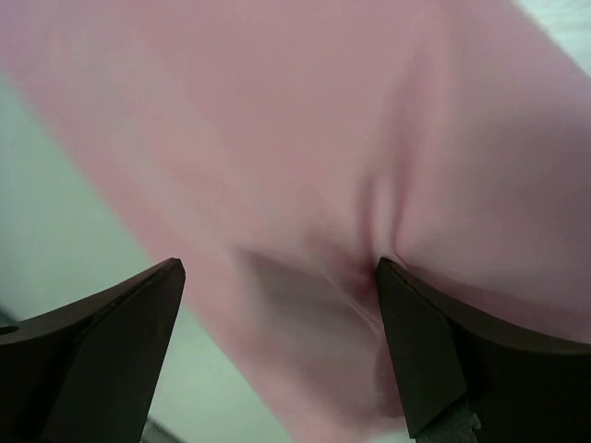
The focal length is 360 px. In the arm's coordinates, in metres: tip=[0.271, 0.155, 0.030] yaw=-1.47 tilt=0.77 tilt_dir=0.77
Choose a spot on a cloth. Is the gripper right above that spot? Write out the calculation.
Cloth: pixel (278, 143)
Where the gripper would land: (306, 251)
Error right in the picture ≈ -0.014 m
Error up in the picture ≈ 0.048 m
Picture right, in the arm's axes = (cos(yaw), sin(yaw)) = (cos(-1.47), sin(-1.47)) = (0.101, -0.995)
Picture up, in the arm's axes = (-sin(yaw), cos(yaw)) = (0.995, 0.101)
Move = error right × picture right + error up × picture up = -0.014 × (0.101, -0.995) + 0.048 × (0.995, 0.101) = (0.046, 0.019) m
Goal = tip + move = (0.271, 0.155) + (0.046, 0.019) = (0.317, 0.174) m
Length of the move = √(0.046² + 0.019²) = 0.050 m
Lined up (within 0.02 m)? 0.050 ≥ 0.02, so no
